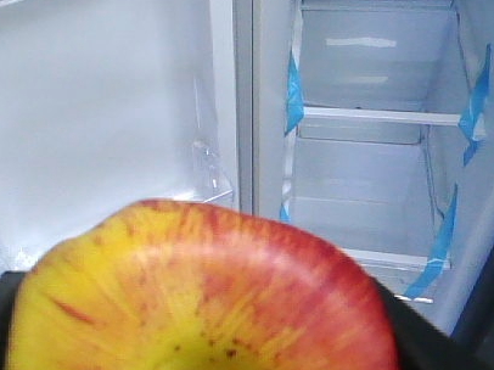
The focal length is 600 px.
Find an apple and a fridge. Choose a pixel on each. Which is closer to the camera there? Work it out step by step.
Apple: at (195, 338), depth ≈ 8.8 cm
Fridge: at (343, 67), depth ≈ 128.9 cm
Comparison: 8.8 < 128.9
Closer: apple
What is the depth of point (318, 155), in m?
1.366
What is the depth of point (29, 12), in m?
0.521
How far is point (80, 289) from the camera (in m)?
0.090
